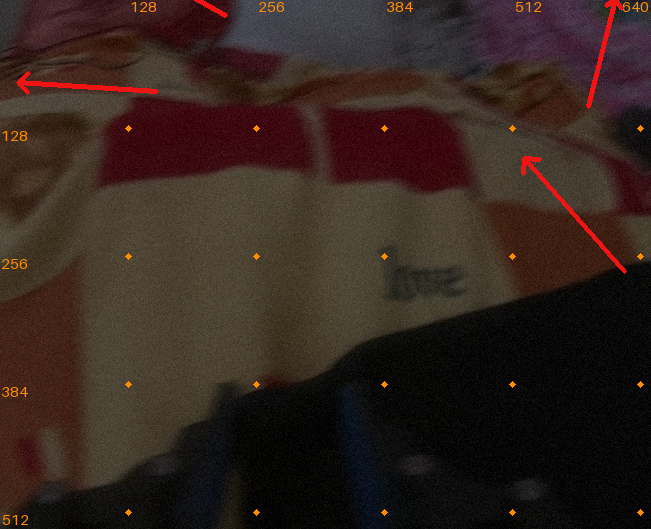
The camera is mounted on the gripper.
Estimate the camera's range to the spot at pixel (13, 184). 21.9 centimetres.
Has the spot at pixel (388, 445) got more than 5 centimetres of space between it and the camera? Yes.
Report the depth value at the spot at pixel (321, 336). 14.6 centimetres.
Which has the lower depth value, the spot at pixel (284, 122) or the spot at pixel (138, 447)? The spot at pixel (138, 447).
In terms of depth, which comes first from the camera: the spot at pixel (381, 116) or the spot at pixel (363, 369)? The spot at pixel (363, 369).
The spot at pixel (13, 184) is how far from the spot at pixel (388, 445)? 31.3 centimetres.
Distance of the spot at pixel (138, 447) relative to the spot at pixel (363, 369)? 8.7 centimetres.
